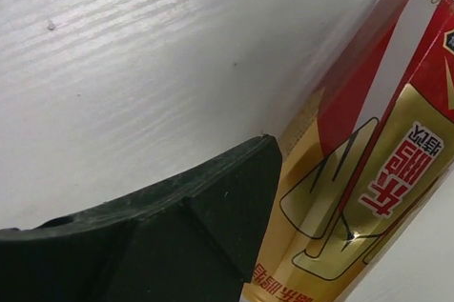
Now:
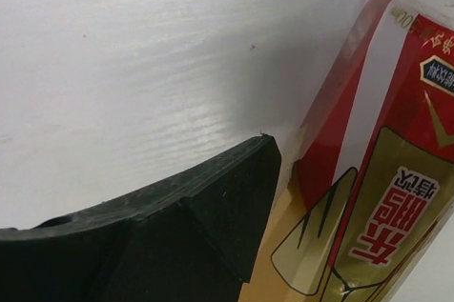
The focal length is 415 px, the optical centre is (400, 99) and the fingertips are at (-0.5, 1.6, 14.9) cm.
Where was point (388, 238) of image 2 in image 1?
[394, 189]
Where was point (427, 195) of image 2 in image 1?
[433, 152]
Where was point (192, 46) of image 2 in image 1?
[179, 79]
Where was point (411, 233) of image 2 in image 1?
[414, 188]
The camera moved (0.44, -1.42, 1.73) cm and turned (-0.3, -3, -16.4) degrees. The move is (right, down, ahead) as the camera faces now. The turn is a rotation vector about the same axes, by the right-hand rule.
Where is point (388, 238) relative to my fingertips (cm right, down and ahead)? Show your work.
Same point in image 1: (394, 189)
Lens distortion: small
Without the rotation = (394, 189) rotated by (0.3, 3, 16.4) degrees = (391, 184)
Shift in y = 184 - 238 = -54 px
Pixels from centre = 184 - 99 = 85 px
Depth = (focal length · move down - pixels from centre · move ahead) / shift = (415 · (-1.42) - 85 · 1.73) / (-54) = (-589.3 - 147.05) / (-54) = -736.35 / (-54) = 13.6 cm
Right of the camera = (x - centre x) · depth / focal length = (388 - 400) · 13.6 / 415 = -0.4 cm
Down from the camera = (y - centre y) · depth / focal length = (238 - 99) · 13.6 / 415 = 4.6 cm
Offset = (right, down, depth) - fingertips = (-0.4, 4.6, 13.6) - (-0.5, 1.6, 14.9) = (0.1, 3.0, -1.3) cm
Between the fingers? maybe
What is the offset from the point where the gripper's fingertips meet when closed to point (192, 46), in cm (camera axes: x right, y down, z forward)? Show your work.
Same point in image 1: (179, 79)
Lens distortion: small
Without the rotation = (179, 79) rotated by (0.3, 3, 16.4) degrees = (220, 20)
Shift in x = 220 - 192 = 28 px
Pixels from centre = 220 - 400 = -180 px
Depth = (focal length · move right - pixels from centre · move ahead) / shift = (415 · 0.44 - (-180) · 1.73) / 28 = (182.6 - (-311.4)) / 28 = 494 / 28 = 17.6 cm
Right of the camera = (x - centre x) · depth / focal length = (192 - 400) · 17.6 / 415 = -8.8 cm
Down from the camera = (y - centre y) · depth / focal length = (46 - 99) · 17.6 / 415 = -2.2 cm
Offset = (right, down, depth) - fingertips = (-8.8, -2.2, 17.6) - (-0.5, 1.6, 14.9) = (-8.3, -3.8, 2.7) cm
Between the fingers? no
